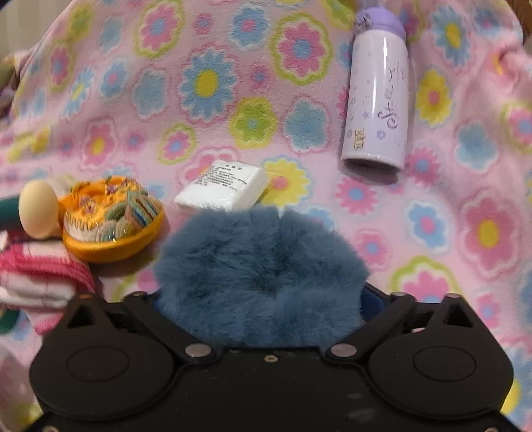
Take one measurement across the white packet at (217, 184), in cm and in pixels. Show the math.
Real size ≈ 6.2 cm
Opposite edges: (188, 184), (266, 186)
Size in pixels = √((266 − 188)² + (186 − 184)²) = 78 px
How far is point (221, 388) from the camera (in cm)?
4.3
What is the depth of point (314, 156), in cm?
24.5
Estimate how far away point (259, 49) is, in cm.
21.2
